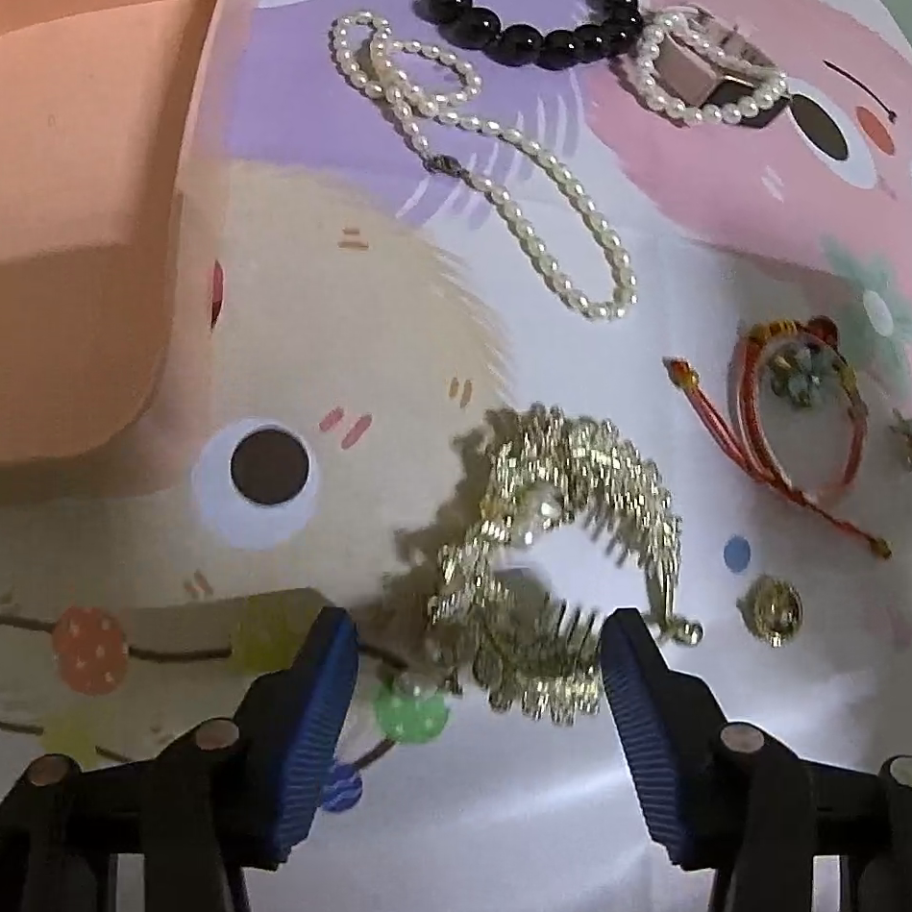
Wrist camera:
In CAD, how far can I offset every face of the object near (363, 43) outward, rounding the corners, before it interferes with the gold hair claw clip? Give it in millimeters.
30

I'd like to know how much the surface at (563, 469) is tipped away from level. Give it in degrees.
6

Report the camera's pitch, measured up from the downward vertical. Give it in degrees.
18

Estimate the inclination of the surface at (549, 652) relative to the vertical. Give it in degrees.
58

